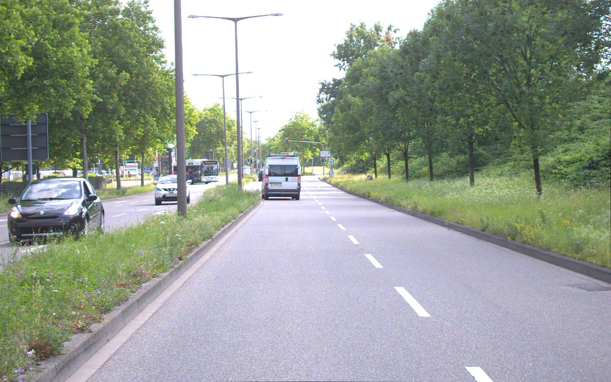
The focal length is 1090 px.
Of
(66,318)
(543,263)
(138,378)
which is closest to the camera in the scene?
(138,378)

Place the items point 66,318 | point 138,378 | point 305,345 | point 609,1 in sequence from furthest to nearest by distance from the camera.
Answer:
1. point 609,1
2. point 305,345
3. point 66,318
4. point 138,378

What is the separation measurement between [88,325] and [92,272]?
2.80 m

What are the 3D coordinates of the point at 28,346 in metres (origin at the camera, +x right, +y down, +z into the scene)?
(-1.89, 1.08, 7.47)

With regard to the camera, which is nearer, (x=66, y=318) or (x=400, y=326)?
(x=66, y=318)

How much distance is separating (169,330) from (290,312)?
6.16ft

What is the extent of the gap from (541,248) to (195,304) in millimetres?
9242

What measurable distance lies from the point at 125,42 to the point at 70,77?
24.5 metres

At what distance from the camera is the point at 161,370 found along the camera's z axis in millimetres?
8496

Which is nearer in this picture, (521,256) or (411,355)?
(411,355)

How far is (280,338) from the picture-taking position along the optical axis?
397 inches

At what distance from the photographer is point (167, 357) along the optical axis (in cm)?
915

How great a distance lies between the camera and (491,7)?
124 feet

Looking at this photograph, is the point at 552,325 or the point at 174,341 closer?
the point at 174,341

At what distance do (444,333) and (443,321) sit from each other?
38.7 inches

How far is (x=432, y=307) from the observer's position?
41.1 feet

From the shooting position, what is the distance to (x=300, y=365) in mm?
8681

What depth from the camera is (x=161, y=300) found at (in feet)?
42.1

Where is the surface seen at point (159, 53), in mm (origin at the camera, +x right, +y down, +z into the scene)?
(-10439, -9680, 79161)

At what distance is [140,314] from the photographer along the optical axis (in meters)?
11.3

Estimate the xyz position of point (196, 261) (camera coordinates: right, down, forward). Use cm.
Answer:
(-164, 113, 1675)

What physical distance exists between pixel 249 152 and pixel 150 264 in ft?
155

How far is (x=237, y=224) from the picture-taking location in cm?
2881
